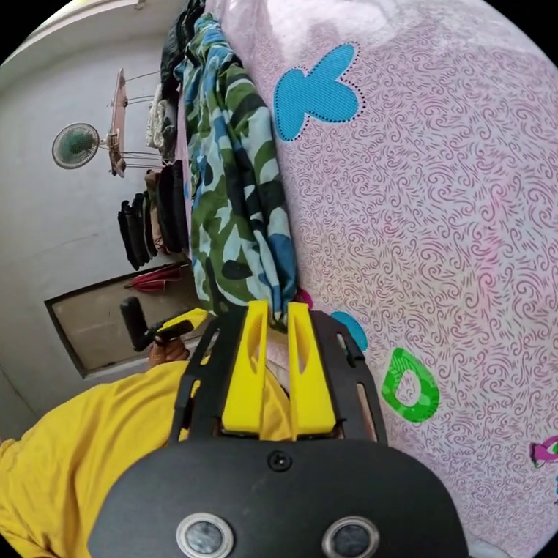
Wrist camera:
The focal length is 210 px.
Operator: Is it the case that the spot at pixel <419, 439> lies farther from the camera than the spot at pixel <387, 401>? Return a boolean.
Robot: False
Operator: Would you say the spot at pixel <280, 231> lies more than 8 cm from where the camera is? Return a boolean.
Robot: True
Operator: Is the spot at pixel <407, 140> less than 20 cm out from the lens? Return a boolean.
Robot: True
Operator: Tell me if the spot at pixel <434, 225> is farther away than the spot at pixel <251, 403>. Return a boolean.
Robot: True
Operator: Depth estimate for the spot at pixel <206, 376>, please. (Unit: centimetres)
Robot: About 6.9 cm.
